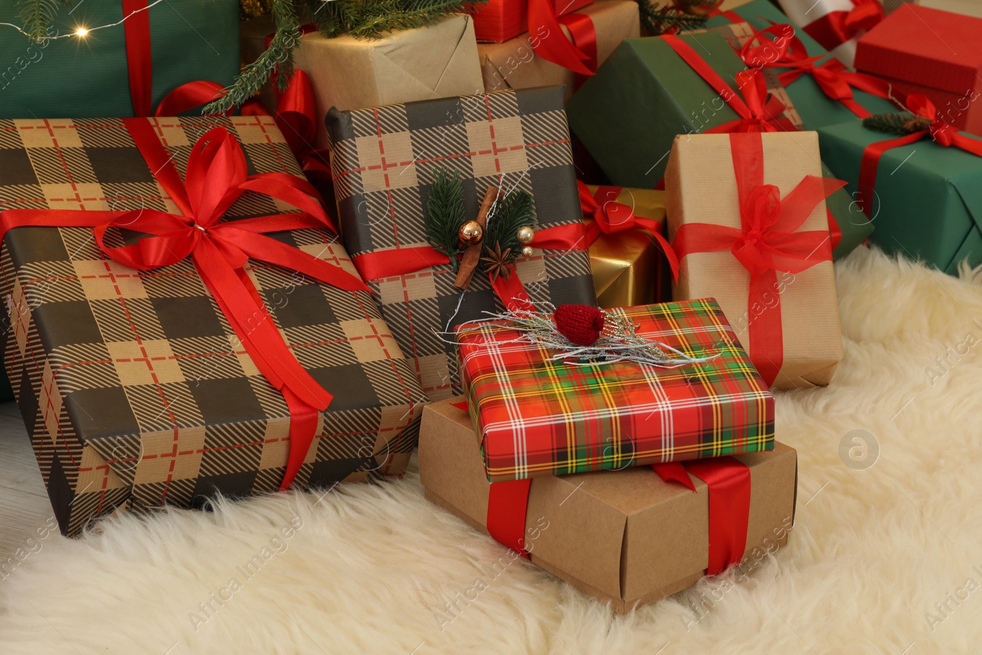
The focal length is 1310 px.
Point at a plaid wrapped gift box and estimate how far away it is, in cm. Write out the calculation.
Location: (616, 399)
Opposite edges: (469, 404), (769, 390)
Apparent size = sqrt((769 - 469)^2 + (404 - 390)^2) = 300 px
Physical size ≈ 21.8 cm
Depth = focal length * physical size / apparent size = 1310 * 21.8 / 300 = 95.2 cm
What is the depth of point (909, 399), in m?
1.145
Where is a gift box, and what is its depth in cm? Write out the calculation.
Location: (614, 514)
Opposite edges: (420, 478), (785, 543)
Apparent size = sqrt((785 - 420)^2 + (543 - 478)^2) = 371 px
Physical size ≈ 26.7 cm
Depth = focal length * physical size / apparent size = 1310 * 26.7 / 371 = 94.3 cm
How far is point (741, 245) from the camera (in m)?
1.185
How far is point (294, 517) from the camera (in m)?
1.010
